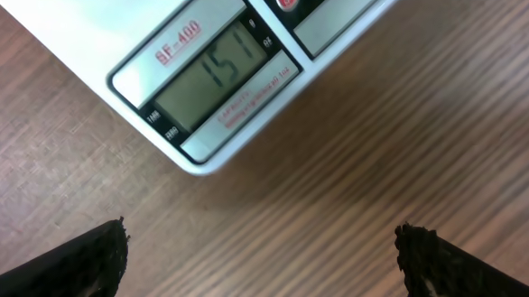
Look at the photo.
I'm trying to aim at the scale at (206, 79) — tell me the sideways and up/down shift. Answer in cm. Return JSON. Use signs: + is right and down. -> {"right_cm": -2.7, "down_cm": -3.7}
Along the gripper's forward direction, how far do the fingertips have left to the scale at (206, 79)? Answer in cm. Return JSON. -> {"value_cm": 5.6}
